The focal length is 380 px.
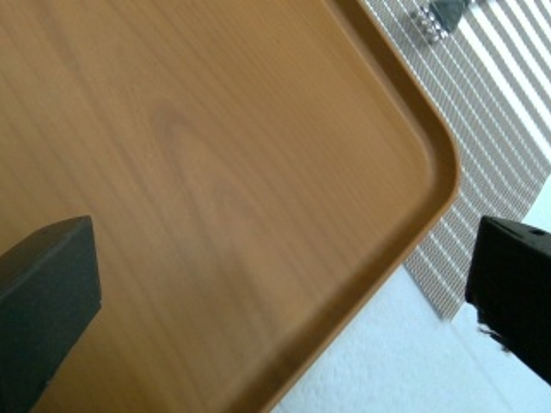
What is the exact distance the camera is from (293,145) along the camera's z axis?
0.17 metres

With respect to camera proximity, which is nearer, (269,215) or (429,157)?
(269,215)

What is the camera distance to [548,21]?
0.31 meters

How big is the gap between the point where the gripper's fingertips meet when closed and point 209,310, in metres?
0.05

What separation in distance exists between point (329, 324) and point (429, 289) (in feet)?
0.22

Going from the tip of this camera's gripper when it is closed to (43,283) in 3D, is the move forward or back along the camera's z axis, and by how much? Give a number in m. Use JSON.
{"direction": "back", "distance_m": 0.049}

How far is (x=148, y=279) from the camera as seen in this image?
0.430 ft

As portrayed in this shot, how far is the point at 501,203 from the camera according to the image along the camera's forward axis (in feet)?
0.76

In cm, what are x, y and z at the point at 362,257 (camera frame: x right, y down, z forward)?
(3.9, 2.3, 17.5)

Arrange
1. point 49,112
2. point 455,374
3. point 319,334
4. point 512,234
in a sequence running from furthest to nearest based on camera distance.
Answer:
point 455,374
point 319,334
point 49,112
point 512,234

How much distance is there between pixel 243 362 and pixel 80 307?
80mm

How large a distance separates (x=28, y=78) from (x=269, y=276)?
0.12 meters

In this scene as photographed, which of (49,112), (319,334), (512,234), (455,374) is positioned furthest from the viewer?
(455,374)

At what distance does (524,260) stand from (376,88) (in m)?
0.14

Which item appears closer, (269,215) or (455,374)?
(269,215)

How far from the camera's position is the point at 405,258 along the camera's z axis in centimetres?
18.9

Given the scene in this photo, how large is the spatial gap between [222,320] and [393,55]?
0.16 meters

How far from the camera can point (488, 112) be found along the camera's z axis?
0.809 ft

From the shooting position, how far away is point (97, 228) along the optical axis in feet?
0.42

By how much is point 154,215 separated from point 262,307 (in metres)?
0.06

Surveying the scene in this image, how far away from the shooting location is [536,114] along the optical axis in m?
0.27

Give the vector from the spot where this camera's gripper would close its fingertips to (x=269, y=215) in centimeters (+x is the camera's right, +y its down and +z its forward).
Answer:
(-0.3, -0.2, 4.5)

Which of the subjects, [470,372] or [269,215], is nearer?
[269,215]

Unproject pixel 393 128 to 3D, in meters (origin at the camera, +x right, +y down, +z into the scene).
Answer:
(0.061, -0.041, 0.200)

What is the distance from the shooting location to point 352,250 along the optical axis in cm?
17.3

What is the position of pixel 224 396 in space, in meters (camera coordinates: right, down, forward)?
(-0.018, 0.069, 0.134)

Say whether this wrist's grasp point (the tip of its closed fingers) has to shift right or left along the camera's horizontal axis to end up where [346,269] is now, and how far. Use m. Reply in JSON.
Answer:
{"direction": "right", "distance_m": 0.031}
